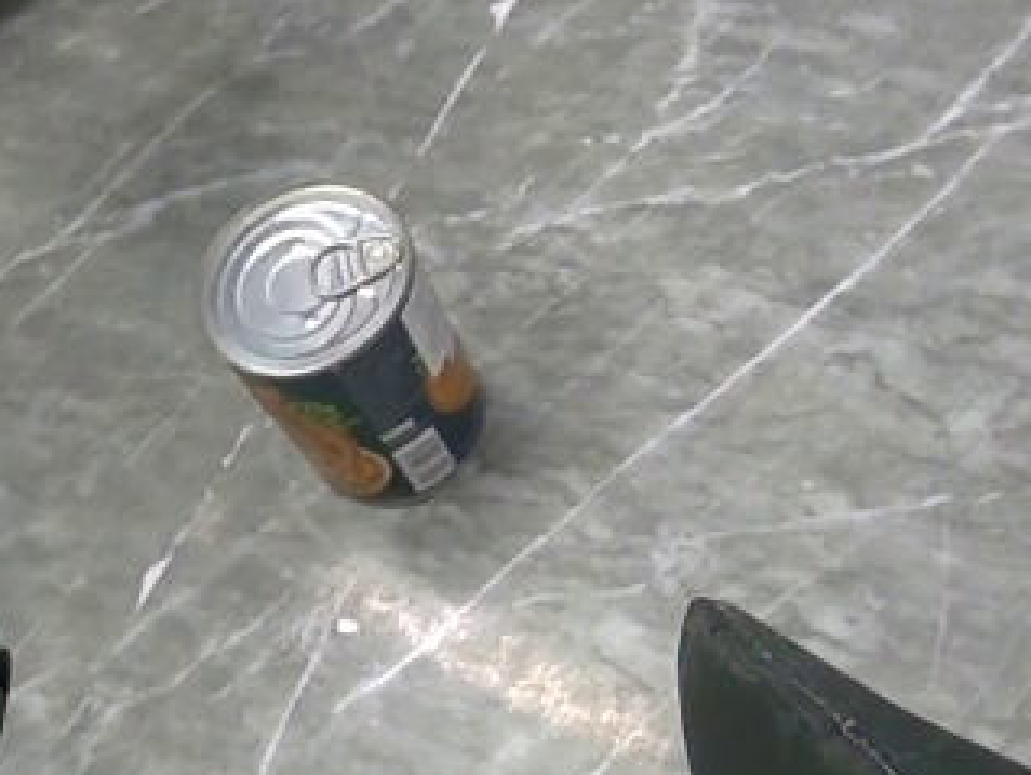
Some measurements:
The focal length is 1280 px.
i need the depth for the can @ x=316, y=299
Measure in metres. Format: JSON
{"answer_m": 0.410}
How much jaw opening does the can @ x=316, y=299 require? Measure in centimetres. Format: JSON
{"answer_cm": 6.8}
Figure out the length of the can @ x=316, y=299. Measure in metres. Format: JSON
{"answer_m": 0.123}
